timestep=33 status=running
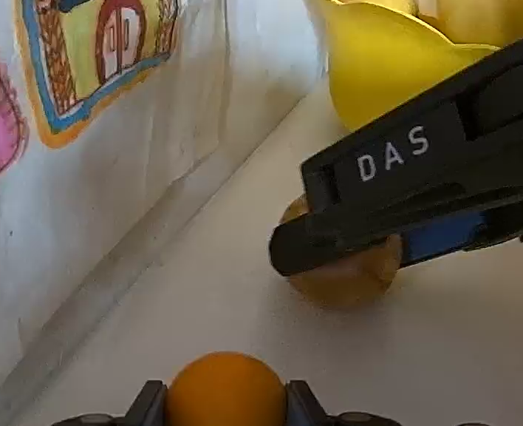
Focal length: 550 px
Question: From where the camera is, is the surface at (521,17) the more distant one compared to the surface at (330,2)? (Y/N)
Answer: N.

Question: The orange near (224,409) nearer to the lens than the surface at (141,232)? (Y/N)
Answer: Y.

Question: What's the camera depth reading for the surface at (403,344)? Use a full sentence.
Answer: The estimated depth of the surface at (403,344) from the camera is 0.198 m.

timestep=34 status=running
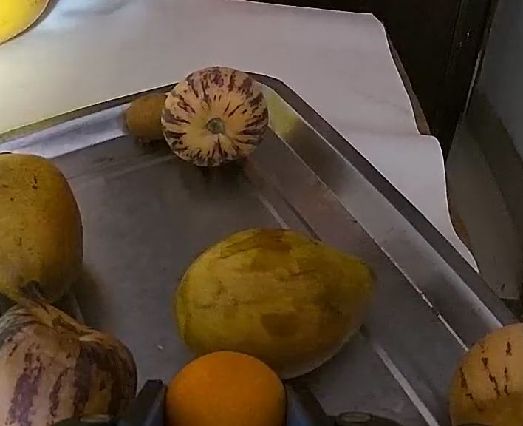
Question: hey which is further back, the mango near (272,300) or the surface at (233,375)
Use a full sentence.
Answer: Between the mango near (272,300) and the surface at (233,375), the object deeper in the scene is the mango near (272,300).

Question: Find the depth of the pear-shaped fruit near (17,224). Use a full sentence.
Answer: The depth of the pear-shaped fruit near (17,224) is 0.186 m.

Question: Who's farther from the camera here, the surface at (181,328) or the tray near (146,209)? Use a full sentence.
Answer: In this photo, of the surface at (181,328) and the tray near (146,209), the more distant one is the tray near (146,209).

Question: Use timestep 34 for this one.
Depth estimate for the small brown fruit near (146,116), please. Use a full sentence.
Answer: The z-distance from the camera to the small brown fruit near (146,116) is 0.292 m.

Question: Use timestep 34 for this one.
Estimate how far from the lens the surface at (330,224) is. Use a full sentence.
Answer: Along the camera's viewing axis, the surface at (330,224) is 0.253 m out.

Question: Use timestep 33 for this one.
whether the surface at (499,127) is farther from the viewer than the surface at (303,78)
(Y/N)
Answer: N.

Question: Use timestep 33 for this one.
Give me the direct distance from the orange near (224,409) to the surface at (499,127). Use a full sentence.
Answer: The straight-line distance between the orange near (224,409) and the surface at (499,127) is 0.091 m.

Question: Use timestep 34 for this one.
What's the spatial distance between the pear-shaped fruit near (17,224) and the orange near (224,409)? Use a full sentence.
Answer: Between the pear-shaped fruit near (17,224) and the orange near (224,409), the distance is 0.108 m.

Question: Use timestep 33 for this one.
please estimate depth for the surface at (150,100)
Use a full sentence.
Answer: Measured from the camera, the surface at (150,100) is 0.184 m away.

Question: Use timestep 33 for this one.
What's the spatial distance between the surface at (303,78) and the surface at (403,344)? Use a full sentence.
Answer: Taking depth into account, the surface at (303,78) and the surface at (403,344) are 0.227 m apart.

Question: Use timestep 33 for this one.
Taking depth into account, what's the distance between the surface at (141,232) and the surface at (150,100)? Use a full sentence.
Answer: The vector from the surface at (141,232) to the surface at (150,100) has a length of 0.051 m.

